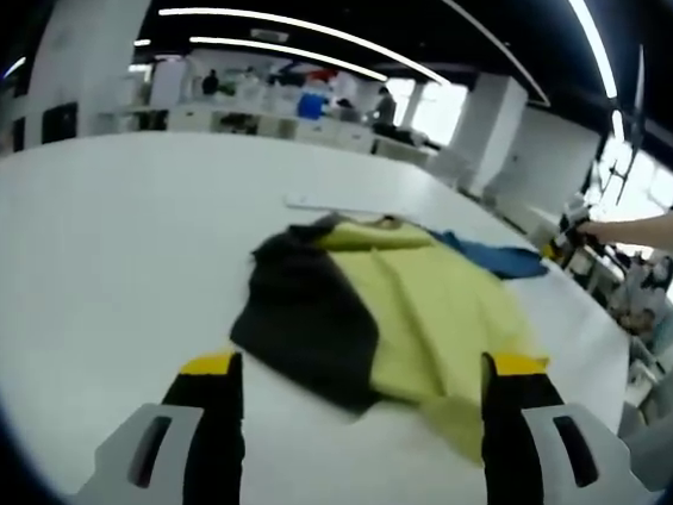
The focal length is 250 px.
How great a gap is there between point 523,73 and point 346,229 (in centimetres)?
410.7

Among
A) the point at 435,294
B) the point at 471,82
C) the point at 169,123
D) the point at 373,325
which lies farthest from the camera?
the point at 471,82

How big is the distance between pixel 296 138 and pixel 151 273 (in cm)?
217.2

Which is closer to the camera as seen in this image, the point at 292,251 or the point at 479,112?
the point at 292,251

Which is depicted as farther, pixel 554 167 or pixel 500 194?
pixel 500 194

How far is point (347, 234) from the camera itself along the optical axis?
1.074 ft

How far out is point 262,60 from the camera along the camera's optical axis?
445.9 cm

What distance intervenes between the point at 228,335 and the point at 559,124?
5044 millimetres

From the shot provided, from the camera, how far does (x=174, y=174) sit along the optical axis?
42.2 centimetres

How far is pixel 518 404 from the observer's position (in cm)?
5.9

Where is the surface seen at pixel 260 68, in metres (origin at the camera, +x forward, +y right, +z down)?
(4.585, -1.909, -4.273)

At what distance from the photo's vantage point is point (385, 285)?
0.279m

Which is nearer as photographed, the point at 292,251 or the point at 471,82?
the point at 292,251

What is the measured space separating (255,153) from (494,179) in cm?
423.6

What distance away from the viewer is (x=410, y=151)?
8.218 ft

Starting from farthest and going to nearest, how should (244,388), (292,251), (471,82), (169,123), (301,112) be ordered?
(471,82) → (301,112) → (169,123) → (292,251) → (244,388)

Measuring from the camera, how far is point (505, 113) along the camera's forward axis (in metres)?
2.875

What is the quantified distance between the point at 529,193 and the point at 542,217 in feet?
7.853

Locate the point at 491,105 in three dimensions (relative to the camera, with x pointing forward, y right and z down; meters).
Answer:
(2.944, 2.394, -2.354)

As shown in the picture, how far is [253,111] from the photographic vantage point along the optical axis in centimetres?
192.0

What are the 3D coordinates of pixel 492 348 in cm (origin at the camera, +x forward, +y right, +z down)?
(20.6, 15.5, 9.8)

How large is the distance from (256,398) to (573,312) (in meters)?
0.581

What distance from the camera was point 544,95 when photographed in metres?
2.446
